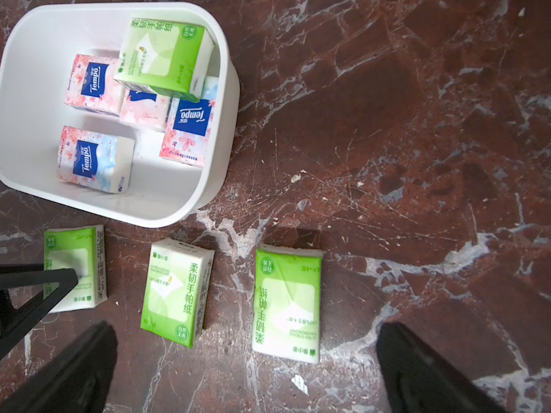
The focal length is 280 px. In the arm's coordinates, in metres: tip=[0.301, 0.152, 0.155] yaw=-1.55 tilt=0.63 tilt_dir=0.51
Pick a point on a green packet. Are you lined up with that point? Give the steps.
Green packet: pixel (286, 300)
Where the gripper would land, going straight down: (299, 261)
Offset right in the image ≈ -0.010 m
Offset up in the image ≈ -0.028 m
Image right, in the arm's axes = (cos(yaw), sin(yaw)) = (cos(-1.55), sin(-1.55)) = (0.021, -1.000)
Image up, in the arm's axes = (-sin(yaw), cos(yaw)) = (1.000, 0.021)
Move = offset right · image right + offset up · image up = -0.010 · (0.021, -1.000) + (-0.028) · (1.000, 0.021) = (-0.028, 0.009) m
Goal = tip + move = (0.301, 0.152) + (-0.028, 0.009) = (0.273, 0.161) m
Distance to move = √((-0.028)² + 0.009²) = 0.029 m
Lined up (within 0.02 m)? 0.029 ≥ 0.02, so no
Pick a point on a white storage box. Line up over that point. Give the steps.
White storage box: pixel (59, 32)
Where the gripper would land, going straight down: (299, 261)
Offset right in the image ≈ -0.242 m
Offset up in the image ≈ 0.203 m
Image right, in the arm's axes = (cos(yaw), sin(yaw)) = (cos(-1.55), sin(-1.55)) = (0.021, -1.000)
Image up, in the arm's axes = (-sin(yaw), cos(yaw)) = (1.000, 0.021)
Move = offset right · image right + offset up · image up = -0.242 · (0.021, -1.000) + 0.203 · (1.000, 0.021) = (0.198, 0.246) m
Goal = tip + move = (0.301, 0.152) + (0.198, 0.246) = (0.499, 0.398) m
Distance to move = √(0.198² + 0.246²) = 0.316 m
Lined up to begin with (within 0.02 m)? 0.316 ≥ 0.02, so no
